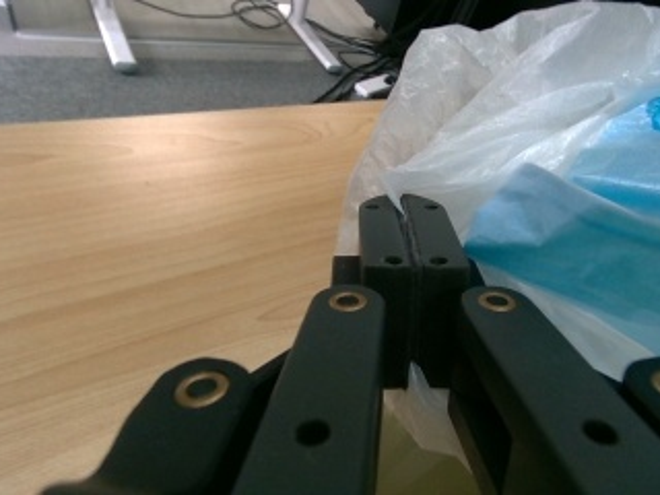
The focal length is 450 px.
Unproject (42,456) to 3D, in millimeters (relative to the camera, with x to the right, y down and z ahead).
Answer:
(-129, 95, 213)

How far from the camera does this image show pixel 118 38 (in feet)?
4.744

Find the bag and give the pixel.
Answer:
[597,174]

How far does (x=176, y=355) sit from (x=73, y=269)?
8.3 centimetres

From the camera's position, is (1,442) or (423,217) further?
(1,442)

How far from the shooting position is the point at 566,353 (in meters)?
0.062

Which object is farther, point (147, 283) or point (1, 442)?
point (147, 283)

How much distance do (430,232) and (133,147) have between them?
0.317m

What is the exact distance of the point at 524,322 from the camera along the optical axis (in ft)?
0.230

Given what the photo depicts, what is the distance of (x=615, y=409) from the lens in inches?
1.98

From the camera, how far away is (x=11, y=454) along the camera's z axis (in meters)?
0.211

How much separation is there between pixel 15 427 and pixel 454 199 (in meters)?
0.223

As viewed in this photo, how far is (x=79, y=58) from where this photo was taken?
4.593 feet

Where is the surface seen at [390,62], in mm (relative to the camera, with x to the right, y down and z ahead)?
(260, -784, 1874)

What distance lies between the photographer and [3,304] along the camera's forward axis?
0.832 ft

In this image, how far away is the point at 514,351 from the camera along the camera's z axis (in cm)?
6.3

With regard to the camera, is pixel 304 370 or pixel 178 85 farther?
pixel 178 85

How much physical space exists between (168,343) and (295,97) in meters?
1.441
